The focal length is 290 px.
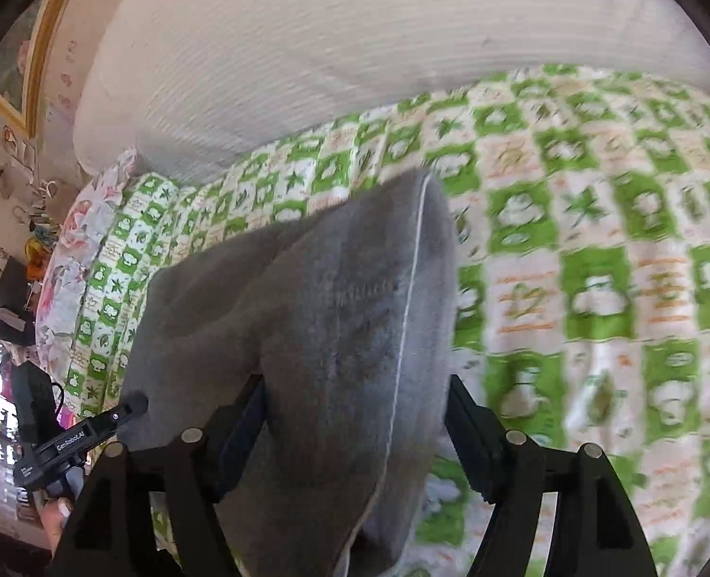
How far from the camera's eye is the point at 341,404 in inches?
3.41

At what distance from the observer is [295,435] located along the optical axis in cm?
9.1

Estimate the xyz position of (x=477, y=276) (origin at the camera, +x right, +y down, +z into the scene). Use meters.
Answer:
(0.061, -0.006, 0.136)

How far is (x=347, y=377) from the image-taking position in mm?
89

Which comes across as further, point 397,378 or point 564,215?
point 564,215

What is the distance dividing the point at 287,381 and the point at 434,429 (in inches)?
2.10

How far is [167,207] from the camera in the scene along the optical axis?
0.437 meters

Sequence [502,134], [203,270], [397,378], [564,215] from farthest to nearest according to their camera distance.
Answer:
[203,270]
[502,134]
[564,215]
[397,378]

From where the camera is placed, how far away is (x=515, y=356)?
0.362 ft

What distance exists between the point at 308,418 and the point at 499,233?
0.409 feet

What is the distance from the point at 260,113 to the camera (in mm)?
345

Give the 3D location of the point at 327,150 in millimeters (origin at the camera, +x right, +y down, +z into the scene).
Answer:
(-27, -135, 263)

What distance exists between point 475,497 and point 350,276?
0.102 meters

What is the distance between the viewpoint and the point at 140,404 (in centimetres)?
20.0

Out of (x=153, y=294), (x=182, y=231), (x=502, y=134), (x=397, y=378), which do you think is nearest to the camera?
(x=397, y=378)

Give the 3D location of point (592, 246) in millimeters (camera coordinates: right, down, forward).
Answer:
(112, -21, 103)

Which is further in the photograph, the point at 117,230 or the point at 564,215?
the point at 117,230

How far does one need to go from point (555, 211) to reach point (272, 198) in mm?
240

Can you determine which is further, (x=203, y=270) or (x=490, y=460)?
(x=203, y=270)

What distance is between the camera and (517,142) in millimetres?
147

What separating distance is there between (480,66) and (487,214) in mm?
223

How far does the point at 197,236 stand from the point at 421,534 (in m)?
0.373

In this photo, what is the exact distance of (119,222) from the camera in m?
0.372
